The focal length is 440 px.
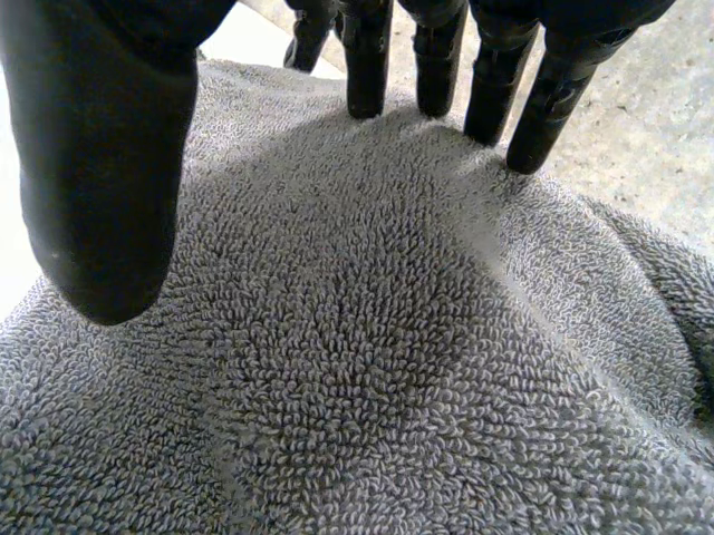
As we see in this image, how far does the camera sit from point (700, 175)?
20.93 inches

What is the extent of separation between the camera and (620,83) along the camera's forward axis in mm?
557

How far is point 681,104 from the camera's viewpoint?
0.529m

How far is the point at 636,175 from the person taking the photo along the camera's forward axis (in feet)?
1.859

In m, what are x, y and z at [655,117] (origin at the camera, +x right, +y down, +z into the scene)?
(0.378, -0.183, 0.545)

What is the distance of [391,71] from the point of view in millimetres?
715

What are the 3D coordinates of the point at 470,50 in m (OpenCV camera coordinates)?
(0.171, -0.312, 0.639)

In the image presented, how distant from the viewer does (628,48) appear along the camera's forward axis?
0.545 meters

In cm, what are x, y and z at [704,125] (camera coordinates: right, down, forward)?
(42.1, -16.6, 52.1)

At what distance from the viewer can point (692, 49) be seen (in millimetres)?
514

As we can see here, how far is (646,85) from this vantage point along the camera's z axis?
0.543m

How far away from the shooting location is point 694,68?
0.517 meters
